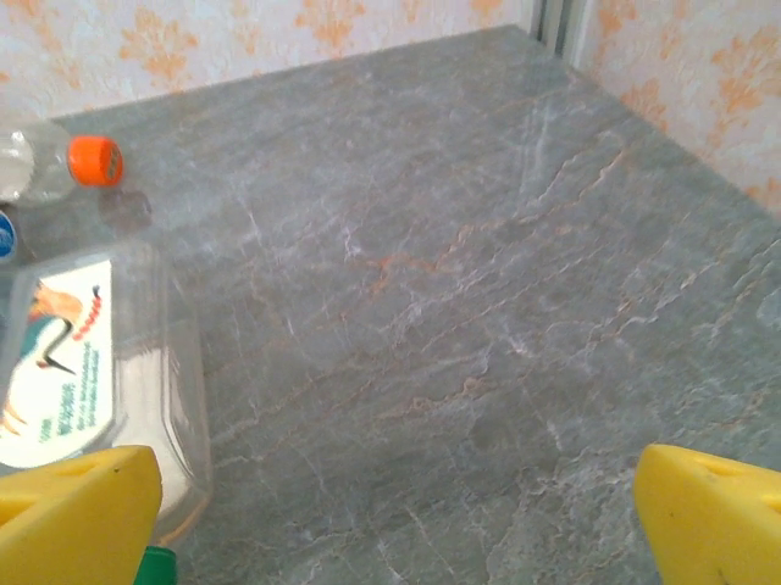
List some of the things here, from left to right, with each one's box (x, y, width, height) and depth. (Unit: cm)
clear plastic container: [0, 241, 212, 306], 15.5 cm
clear plastic bottle: [0, 119, 123, 88], 28.6 cm

